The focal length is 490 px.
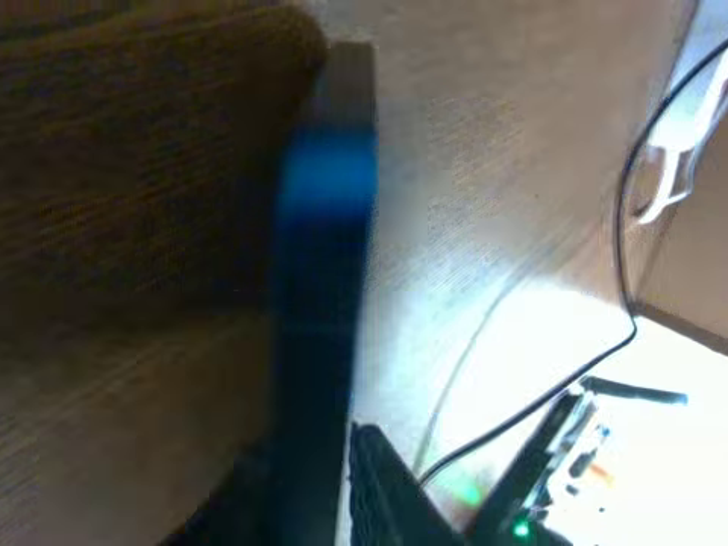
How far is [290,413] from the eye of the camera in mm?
60

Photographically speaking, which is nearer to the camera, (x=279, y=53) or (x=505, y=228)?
(x=279, y=53)

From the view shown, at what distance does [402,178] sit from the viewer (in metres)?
0.142

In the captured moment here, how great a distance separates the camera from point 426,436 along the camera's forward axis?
255 millimetres

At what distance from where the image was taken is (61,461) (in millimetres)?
88

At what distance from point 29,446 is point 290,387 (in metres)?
0.058

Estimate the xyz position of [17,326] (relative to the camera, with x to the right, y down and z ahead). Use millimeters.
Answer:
(-53, 8, 72)

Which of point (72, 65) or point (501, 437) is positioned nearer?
point (72, 65)

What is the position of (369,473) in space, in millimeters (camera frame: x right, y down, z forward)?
(1, 30, 73)

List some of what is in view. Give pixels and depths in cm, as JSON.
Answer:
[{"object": "phone", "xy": [328, 199], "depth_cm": 5.0}]

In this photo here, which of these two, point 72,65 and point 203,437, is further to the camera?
point 203,437

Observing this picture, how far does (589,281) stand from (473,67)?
1.100 ft

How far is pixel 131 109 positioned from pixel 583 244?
0.341 metres

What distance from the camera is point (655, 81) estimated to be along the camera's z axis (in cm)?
33.0

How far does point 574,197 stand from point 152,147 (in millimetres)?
262

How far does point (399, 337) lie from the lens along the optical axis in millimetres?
181

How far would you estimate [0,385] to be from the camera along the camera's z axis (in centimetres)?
7.4

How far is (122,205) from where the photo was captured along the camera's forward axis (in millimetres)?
77
